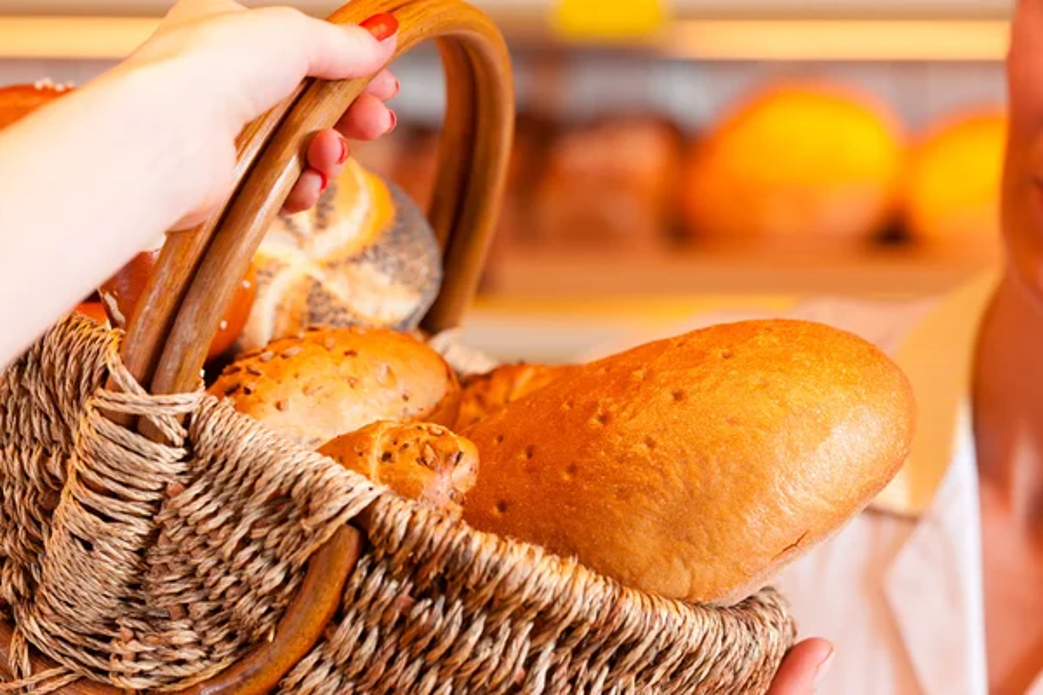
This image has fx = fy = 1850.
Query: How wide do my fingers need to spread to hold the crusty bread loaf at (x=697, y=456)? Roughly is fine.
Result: Somewhere near 119 millimetres.
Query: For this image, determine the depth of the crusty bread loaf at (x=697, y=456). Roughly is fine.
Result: Looks like 809 millimetres.
